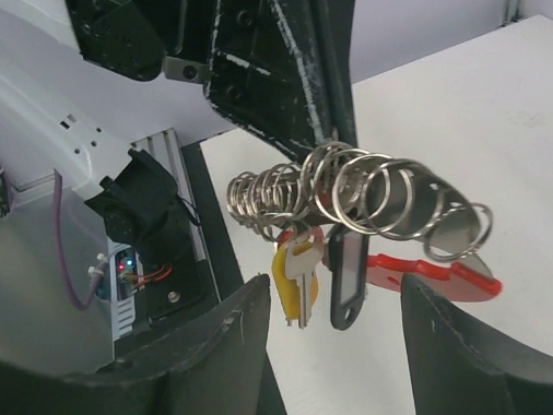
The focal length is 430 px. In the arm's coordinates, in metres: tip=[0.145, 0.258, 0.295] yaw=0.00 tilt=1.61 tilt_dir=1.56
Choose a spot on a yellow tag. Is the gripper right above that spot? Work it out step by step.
Yellow tag: at (287, 289)
Going straight down, the gripper lands at: (346, 324)
Error right in the picture ≈ -0.025 m
Error up in the picture ≈ 0.018 m
Picture right, in the arm's axes = (cos(yaw), sin(yaw)) = (cos(0.00), sin(0.00)) = (1.000, 0.000)
Picture up, in the arm's axes = (-sin(yaw), cos(yaw)) = (0.000, 1.000)
Move = error right * picture right + error up * picture up = -0.025 * (1.000, 0.000) + 0.018 * (0.000, 1.000) = (-0.025, 0.018) m
Target = tip + move = (0.145, 0.258) + (-0.025, 0.018) = (0.120, 0.276) m
Distance to move = sqrt((-0.025)^2 + 0.018^2) = 0.031 m
Lined up (within 0.02 m)? 0.031 >= 0.02, so no
